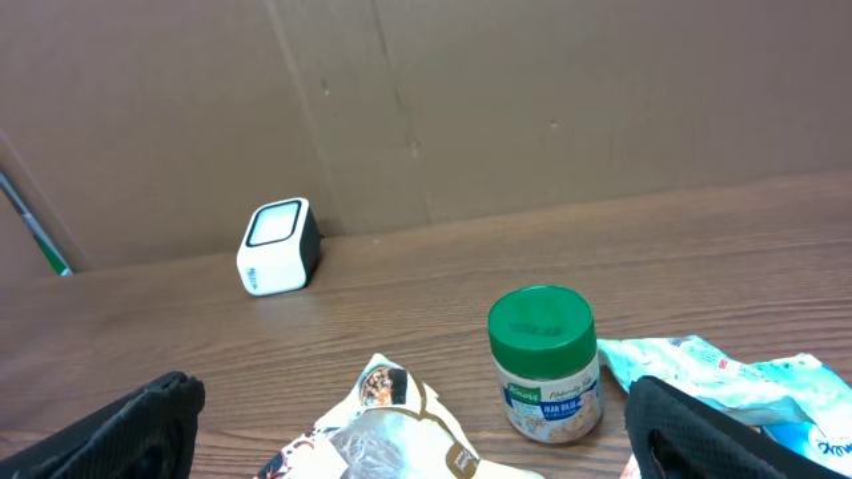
how much left or right till im lined up with the snack bag at (x=389, y=437)
Roughly is fine. 0.02 meters left.
Distance the end effector must still advance to come level with the snack bag at (x=389, y=437)? Roughly is fine. About 0.13 meters.
